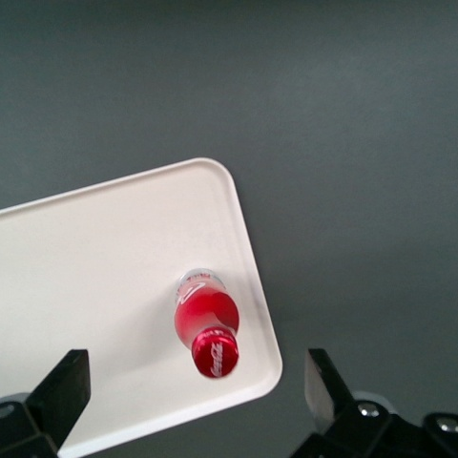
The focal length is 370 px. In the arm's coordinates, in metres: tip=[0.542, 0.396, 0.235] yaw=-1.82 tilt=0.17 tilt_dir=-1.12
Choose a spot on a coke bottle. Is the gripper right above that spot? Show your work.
Coke bottle: pixel (206, 325)
Where the gripper would land: (182, 290)
Offset right in the image ~ 0.013 m
Offset up in the image ~ -0.010 m
Image right, in the arm's axes = (cos(yaw), sin(yaw)) = (cos(-1.82), sin(-1.82)) = (-0.247, -0.969)
Image up, in the arm's axes = (-sin(yaw), cos(yaw)) = (0.969, -0.247)
Move = offset right * image right + offset up * image up = 0.013 * (-0.247, -0.969) + (-0.010) * (0.969, -0.247) = (-0.013, -0.010) m
Target = tip + move = (0.542, 0.396) + (-0.013, -0.010) = (0.529, 0.386) m
Length of the move = sqrt((-0.013)**2 + (-0.010)**2) = 0.016 m
Lined up (within 0.02 m)? 0.016 < 0.02, so yes
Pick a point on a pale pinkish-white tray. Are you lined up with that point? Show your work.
Pale pinkish-white tray: pixel (52, 285)
Where the gripper would land: (182, 290)
Offset right in the image ~ -0.130 m
Offset up in the image ~ -0.006 m
Image right, in the arm's axes = (cos(yaw), sin(yaw)) = (cos(-1.82), sin(-1.82)) = (-0.247, -0.969)
Image up, in the arm's axes = (-sin(yaw), cos(yaw)) = (0.969, -0.247)
Move = offset right * image right + offset up * image up = -0.130 * (-0.247, -0.969) + (-0.006) * (0.969, -0.247) = (0.026, 0.127) m
Target = tip + move = (0.542, 0.396) + (0.026, 0.127) = (0.568, 0.523) m
Length of the move = sqrt(0.026**2 + 0.127**2) = 0.130 m
Lined up (within 0.02 m)? 0.130 >= 0.02, so no
